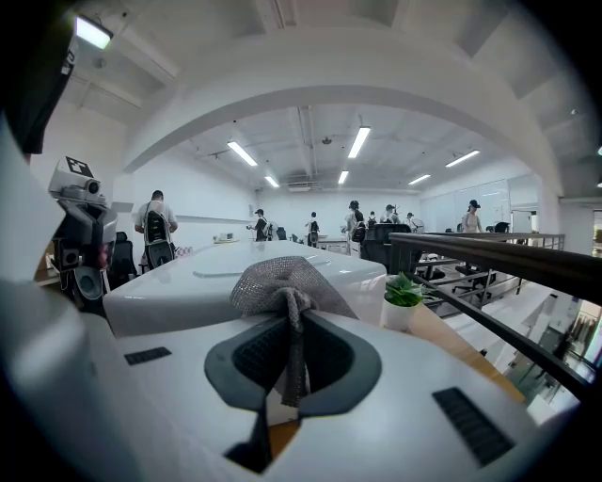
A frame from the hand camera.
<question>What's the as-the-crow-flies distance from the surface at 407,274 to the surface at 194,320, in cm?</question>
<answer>105.0 centimeters</answer>
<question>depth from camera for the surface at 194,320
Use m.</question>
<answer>0.085 meters</answer>
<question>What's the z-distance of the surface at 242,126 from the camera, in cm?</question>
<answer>254.4 centimeters</answer>
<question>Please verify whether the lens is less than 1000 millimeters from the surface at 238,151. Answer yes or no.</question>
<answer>no</answer>
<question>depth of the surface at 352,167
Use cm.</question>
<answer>502.4 centimeters</answer>
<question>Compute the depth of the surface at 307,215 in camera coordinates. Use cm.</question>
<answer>577.4 centimeters</answer>
